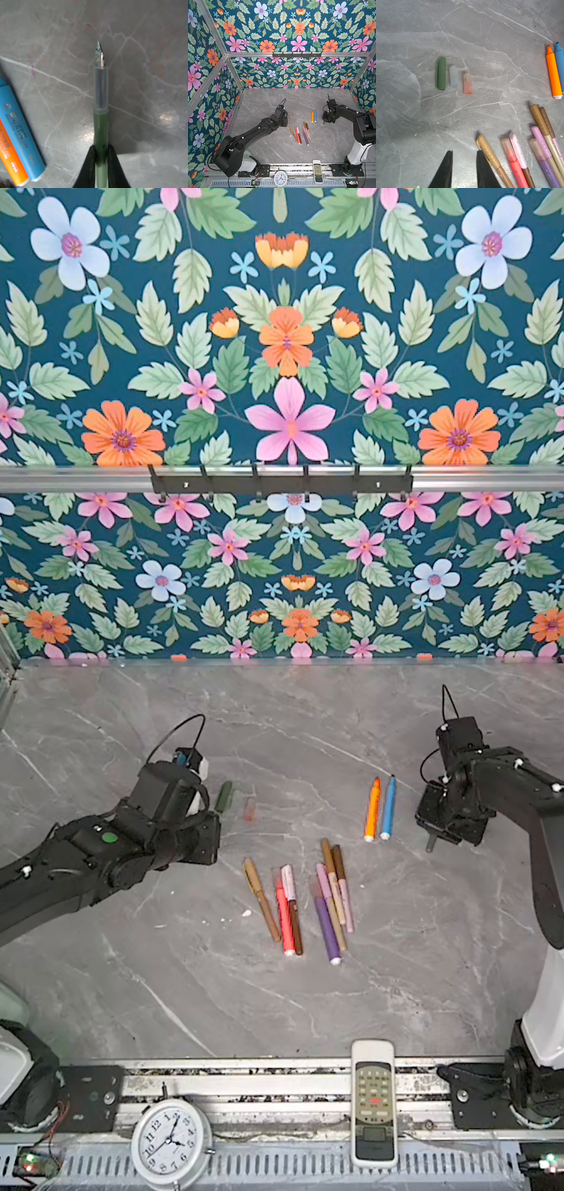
the depth at the spot at (424, 96) in millimetres? Answer in JSON.
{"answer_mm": 192}
Find the distance between the spot at (440, 177) and the camera. [millimetres] Answer in JSON.
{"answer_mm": 63}
depth of the spot at (540, 151)
[millimetres] Answer in JSON.
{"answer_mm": 206}
The spot at (438, 111) — depth in millimetres? Answer in JSON.
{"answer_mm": 192}
